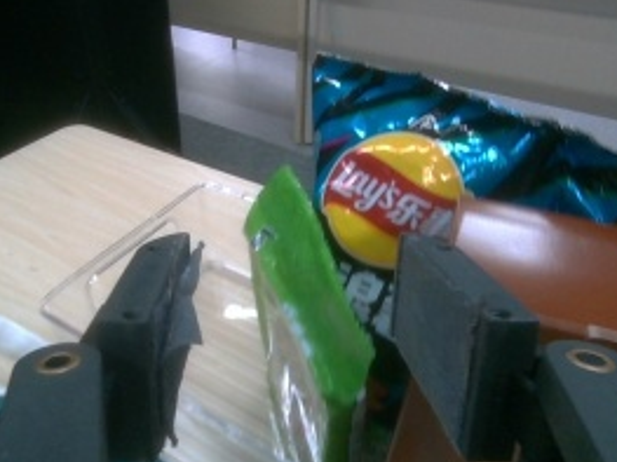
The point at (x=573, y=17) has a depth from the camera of 1.28m.
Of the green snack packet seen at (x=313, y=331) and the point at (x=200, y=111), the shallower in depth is the green snack packet seen at (x=313, y=331).
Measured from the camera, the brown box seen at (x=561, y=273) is 0.13m away.
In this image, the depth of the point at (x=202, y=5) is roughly 1.74m.
